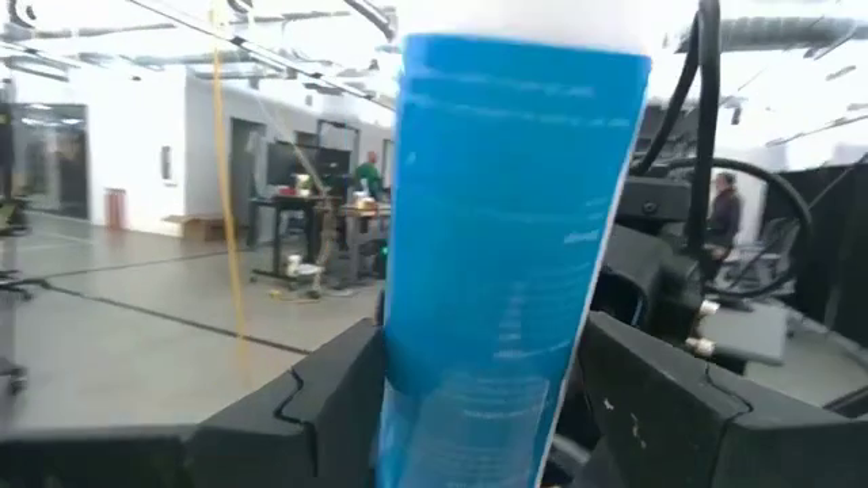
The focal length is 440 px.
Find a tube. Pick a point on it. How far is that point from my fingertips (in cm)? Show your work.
Where the fingertips would meet: at (478, 325), depth ≈ 11.0 cm
Tube: at (502, 244), depth ≈ 7.5 cm
Ahead = object depth - fingertip depth = 7.5 - 11.0 = -3.5 cm
Right of the fingertips ≈ 0.1 cm
Down from the fingertips ≈ -2.0 cm
Total distance = √(ahead² + right² + down²) = √((-3.5)² + 0.1² + (-2.0)²) = 4.0 cm
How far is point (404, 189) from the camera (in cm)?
8.0
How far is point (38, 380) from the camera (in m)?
2.315
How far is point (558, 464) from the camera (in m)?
0.169
